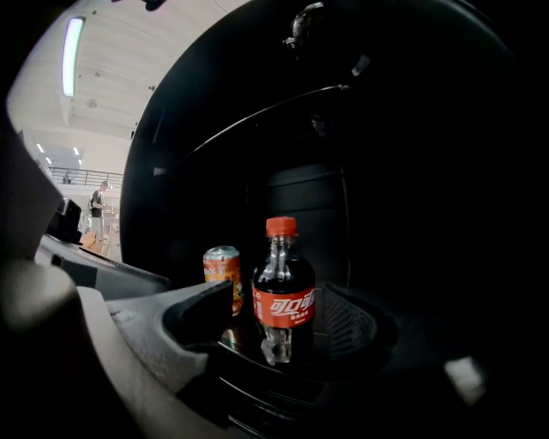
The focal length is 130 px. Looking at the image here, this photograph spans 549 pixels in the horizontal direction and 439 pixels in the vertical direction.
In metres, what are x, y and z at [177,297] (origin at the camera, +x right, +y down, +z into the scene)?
(-0.047, 0.038, 0.048)

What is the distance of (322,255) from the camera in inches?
11.70

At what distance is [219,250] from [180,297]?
15.5cm

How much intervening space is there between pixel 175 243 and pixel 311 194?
318mm

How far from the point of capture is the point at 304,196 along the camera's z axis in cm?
31.9

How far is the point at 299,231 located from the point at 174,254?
0.928 ft

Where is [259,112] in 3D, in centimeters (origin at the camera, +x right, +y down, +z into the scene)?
(-1.6, -10.9, 11.1)

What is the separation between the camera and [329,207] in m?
0.29

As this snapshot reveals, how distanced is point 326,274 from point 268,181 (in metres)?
0.29

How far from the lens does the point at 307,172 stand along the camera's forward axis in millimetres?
316

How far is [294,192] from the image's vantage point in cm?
33.2

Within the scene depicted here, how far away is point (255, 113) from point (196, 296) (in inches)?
6.38

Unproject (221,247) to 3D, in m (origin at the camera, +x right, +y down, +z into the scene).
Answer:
(-0.090, 0.048, 0.207)

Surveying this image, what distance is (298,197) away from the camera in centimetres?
32.7

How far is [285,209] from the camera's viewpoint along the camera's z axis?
344 millimetres

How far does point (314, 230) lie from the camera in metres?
0.31

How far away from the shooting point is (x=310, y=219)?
31.2 cm
